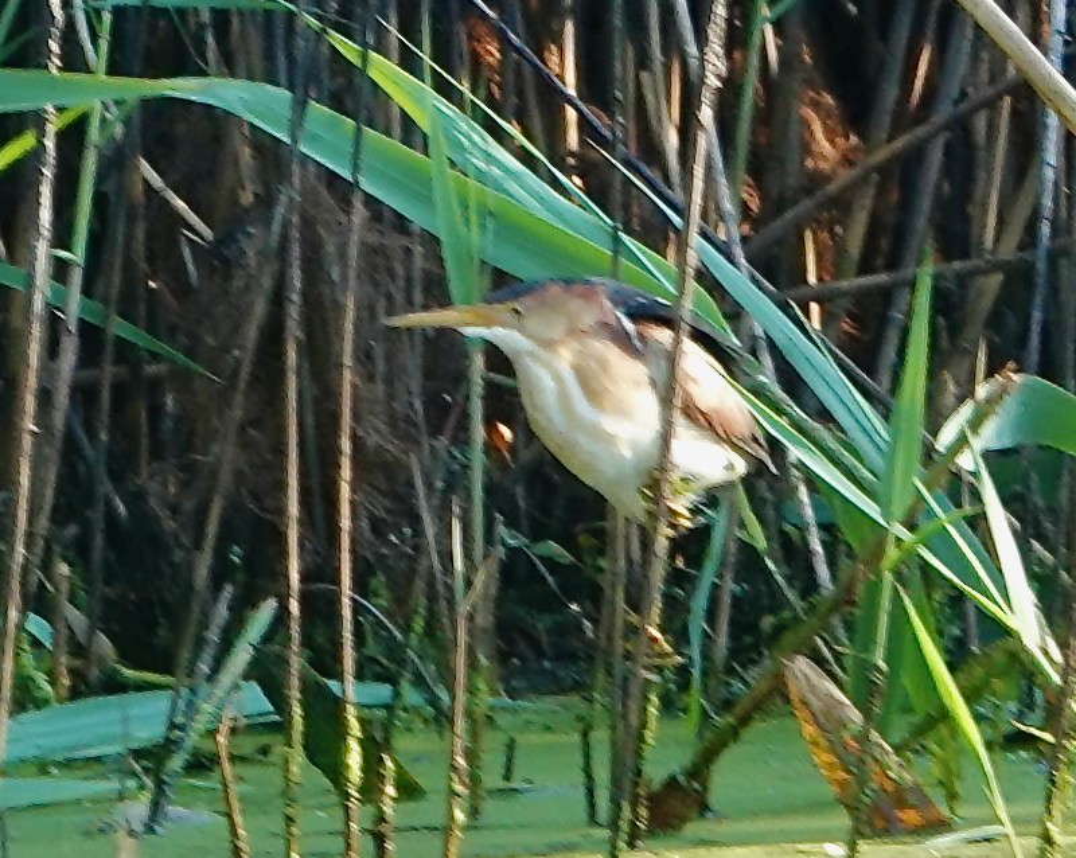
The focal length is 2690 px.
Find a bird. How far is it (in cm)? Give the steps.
Location: (613, 387)
Endpoints: (412, 312), (743, 476)
Apparent size = √((743 - 412)² + (476 - 312)²) = 369 px
Real size ≈ 15.5 cm
Distance = focal length × real size / apparent size = 2690 × 15.5 / 369 = 113.0 cm
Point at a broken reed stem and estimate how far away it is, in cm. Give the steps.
Location: (616, 658)
Endpoints: (611, 830), (616, 513)
Apparent size = √((616 - 611)² + (830 - 513)²) = 317 px
Real size ≈ 12.4 cm
Distance = focal length × real size / apparent size = 2690 × 12.4 / 317 = 105.2 cm
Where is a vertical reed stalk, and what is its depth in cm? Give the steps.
Location: (476, 562)
Endpoints: (476, 340), (476, 816)
Apparent size = 816 - 340 = 476 px
Real size ≈ 19.7 cm
Distance = focal length × real size / apparent size = 2690 × 19.7 / 476 = 111.3 cm
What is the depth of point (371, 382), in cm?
145.6
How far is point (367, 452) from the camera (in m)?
1.465
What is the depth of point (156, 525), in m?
1.476
